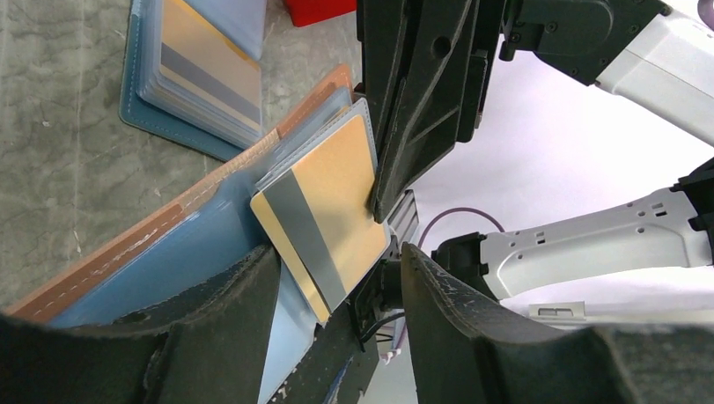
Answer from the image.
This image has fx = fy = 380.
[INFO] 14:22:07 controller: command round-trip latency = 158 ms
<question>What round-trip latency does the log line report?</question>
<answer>158 ms</answer>
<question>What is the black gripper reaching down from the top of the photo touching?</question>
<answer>A stack of striped cards</answer>
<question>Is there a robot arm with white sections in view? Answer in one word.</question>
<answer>Yes</answer>
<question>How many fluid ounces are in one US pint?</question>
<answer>16 fluid ounces</answer>
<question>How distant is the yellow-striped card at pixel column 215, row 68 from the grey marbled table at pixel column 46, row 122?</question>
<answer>100 millimetres</answer>
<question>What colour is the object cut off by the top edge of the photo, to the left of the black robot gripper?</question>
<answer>Red</answer>
